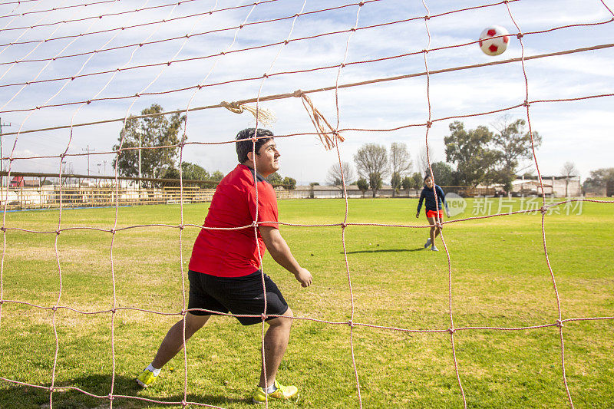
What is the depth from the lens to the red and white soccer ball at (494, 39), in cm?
334.2
